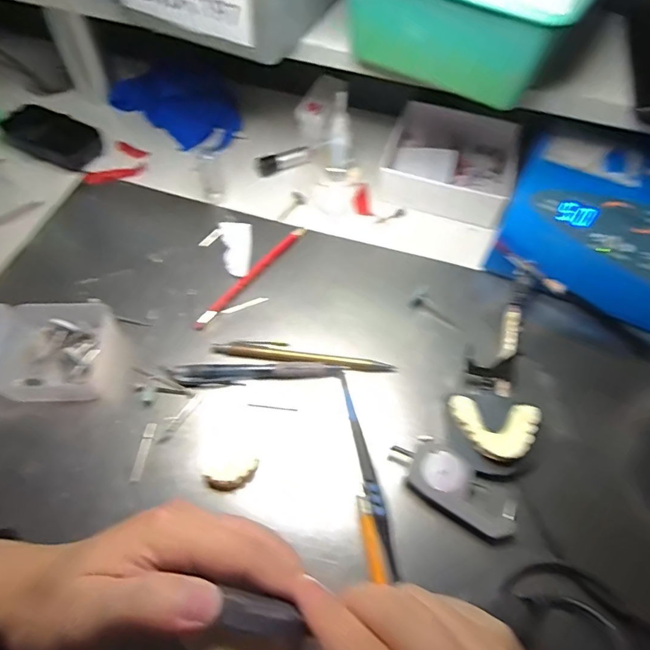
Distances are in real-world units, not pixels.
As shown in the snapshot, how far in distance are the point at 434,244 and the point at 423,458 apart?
22.9 cm

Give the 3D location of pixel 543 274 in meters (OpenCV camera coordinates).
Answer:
(0.190, -0.043, 0.383)

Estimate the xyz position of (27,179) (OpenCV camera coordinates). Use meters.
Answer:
(-0.312, -0.152, 0.470)

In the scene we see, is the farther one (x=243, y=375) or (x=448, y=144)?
(x=448, y=144)

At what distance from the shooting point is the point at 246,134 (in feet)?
1.69

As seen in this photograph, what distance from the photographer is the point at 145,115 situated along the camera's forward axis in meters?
0.54

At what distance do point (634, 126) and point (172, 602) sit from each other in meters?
0.42

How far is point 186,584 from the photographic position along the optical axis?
16.9 centimetres

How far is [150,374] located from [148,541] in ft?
0.57

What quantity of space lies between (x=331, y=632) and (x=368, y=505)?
0.421ft

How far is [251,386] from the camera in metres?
0.35

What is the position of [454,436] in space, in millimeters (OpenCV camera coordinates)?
(95, 82, 317)

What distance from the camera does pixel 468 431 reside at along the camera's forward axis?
31.2cm

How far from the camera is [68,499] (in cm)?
29.8

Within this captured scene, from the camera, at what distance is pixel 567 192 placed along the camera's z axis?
37.6 centimetres

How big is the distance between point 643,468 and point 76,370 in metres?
0.55

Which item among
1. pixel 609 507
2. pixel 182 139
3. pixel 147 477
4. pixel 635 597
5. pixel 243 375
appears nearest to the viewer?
pixel 147 477

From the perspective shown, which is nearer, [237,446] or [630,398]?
[237,446]

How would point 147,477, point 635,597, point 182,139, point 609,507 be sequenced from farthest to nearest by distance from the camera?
point 182,139 → point 609,507 → point 635,597 → point 147,477

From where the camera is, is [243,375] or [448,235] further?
[448,235]

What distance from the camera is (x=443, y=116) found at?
490 mm

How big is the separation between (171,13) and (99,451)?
0.33m

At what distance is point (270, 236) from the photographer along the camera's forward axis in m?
0.43
